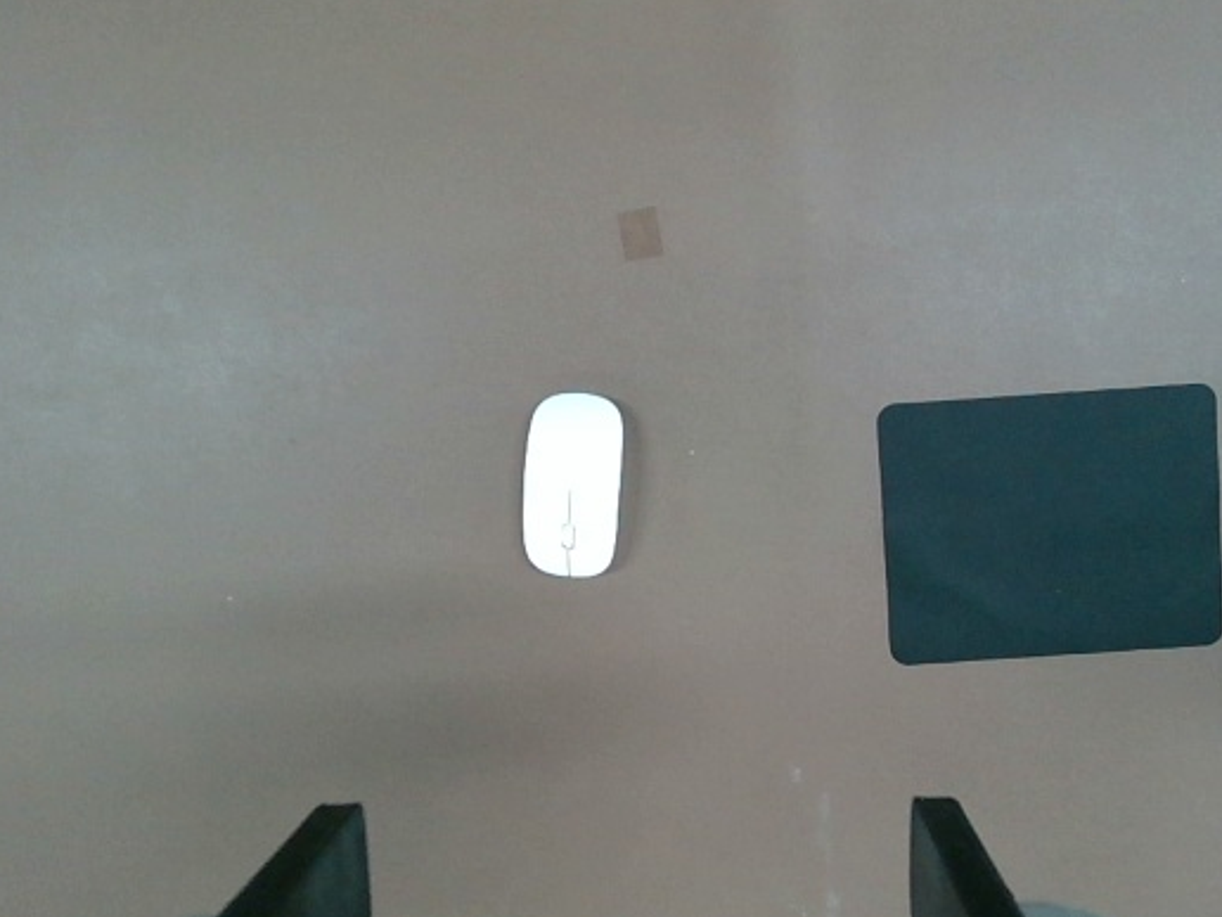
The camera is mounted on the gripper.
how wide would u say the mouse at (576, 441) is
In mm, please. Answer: 58 millimetres.
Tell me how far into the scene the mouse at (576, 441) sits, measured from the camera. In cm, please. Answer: 56.0 centimetres.
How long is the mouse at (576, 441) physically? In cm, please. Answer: 11.4 centimetres.
